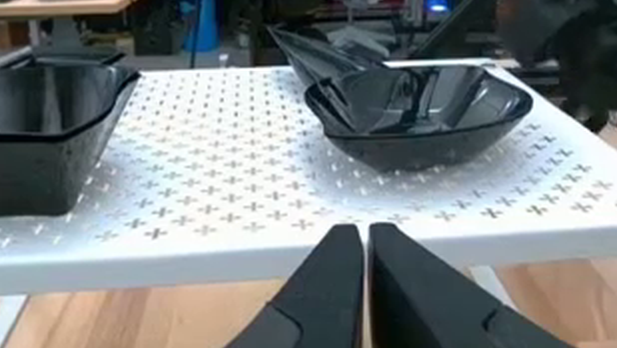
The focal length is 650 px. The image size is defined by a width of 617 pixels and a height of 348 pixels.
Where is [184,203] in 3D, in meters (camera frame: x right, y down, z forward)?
(-0.044, 0.010, 0.232)

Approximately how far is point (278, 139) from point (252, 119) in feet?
0.096

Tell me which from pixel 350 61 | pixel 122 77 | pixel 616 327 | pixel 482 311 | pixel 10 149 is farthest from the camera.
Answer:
pixel 616 327

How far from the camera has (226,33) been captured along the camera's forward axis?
16.495 feet

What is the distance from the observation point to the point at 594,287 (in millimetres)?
411

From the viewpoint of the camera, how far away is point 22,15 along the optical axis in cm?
189.2

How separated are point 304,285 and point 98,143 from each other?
0.159 metres

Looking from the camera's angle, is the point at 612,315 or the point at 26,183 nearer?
the point at 26,183

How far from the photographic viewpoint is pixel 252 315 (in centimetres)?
40.3

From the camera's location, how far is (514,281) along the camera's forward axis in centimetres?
41.6

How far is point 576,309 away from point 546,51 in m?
0.161

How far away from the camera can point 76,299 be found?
0.420 m

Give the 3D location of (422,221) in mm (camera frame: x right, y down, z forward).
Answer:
(38, 16, 217)

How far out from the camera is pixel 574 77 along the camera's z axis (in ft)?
1.371

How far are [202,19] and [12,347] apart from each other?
15.466 ft

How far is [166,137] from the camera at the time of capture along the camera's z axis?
0.956ft

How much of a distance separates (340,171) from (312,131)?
0.044m

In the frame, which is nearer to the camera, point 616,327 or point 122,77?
point 122,77

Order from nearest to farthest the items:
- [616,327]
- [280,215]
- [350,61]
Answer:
[280,215] < [350,61] < [616,327]

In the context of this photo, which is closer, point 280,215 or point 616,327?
point 280,215

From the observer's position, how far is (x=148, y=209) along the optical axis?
0.745 feet

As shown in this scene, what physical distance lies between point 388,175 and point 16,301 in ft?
0.933

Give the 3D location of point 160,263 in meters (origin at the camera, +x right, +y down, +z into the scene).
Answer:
(-0.046, 0.027, 0.202)
